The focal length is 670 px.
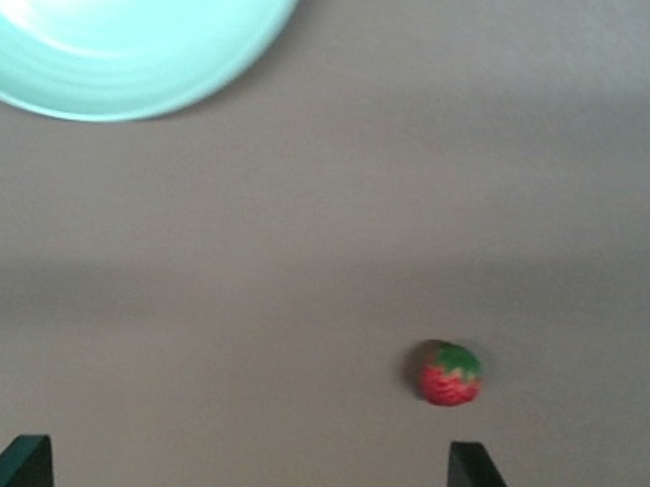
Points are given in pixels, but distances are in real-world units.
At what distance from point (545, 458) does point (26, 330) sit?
11.82 inches

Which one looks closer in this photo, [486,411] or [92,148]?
[92,148]

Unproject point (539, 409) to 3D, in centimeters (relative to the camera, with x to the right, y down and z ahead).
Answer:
(12.2, 9.5, 39.1)

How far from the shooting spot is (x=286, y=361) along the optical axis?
0.367m

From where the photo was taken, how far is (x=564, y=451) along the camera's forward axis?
399mm

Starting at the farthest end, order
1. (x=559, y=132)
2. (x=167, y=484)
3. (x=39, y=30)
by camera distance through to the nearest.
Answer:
(x=167, y=484), (x=559, y=132), (x=39, y=30)

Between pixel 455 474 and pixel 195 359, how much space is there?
0.239 m

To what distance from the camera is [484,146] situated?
34.8cm

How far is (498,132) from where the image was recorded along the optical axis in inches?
13.66

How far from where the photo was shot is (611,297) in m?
0.377

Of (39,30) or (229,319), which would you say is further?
(229,319)

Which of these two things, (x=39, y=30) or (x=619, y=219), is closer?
(x=39, y=30)

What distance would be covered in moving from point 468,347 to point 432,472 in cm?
7.9

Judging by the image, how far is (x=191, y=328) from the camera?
1.172ft

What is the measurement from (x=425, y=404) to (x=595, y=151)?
0.164m

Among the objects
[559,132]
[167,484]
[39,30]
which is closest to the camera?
[39,30]

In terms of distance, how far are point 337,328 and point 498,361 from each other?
0.306 ft

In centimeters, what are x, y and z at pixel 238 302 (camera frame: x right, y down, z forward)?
(-4.6, 3.1, 35.6)

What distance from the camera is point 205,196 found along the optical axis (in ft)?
1.116

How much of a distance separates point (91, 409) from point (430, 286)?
7.74 inches

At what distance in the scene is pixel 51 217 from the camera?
0.335 meters

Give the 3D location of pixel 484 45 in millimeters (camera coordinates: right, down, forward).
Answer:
(79, -98, 335)

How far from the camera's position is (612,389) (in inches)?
15.44
